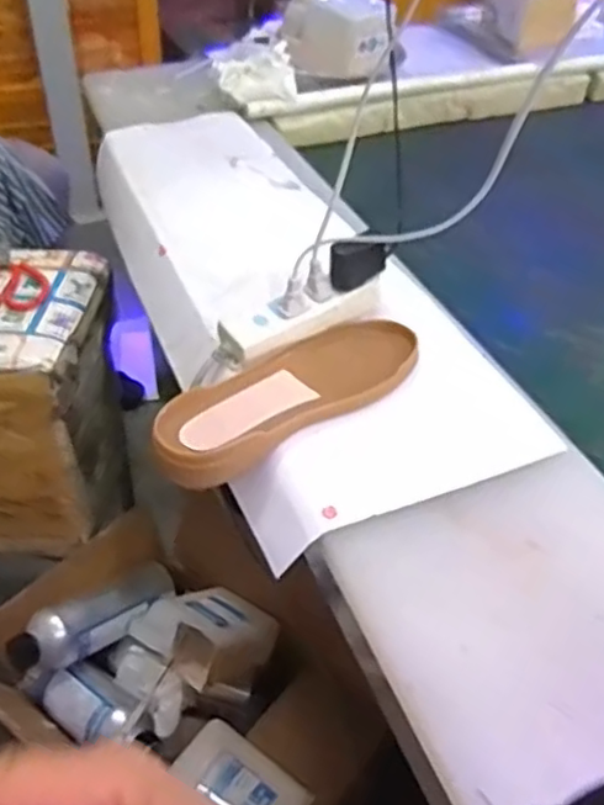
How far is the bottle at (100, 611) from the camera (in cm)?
106.5
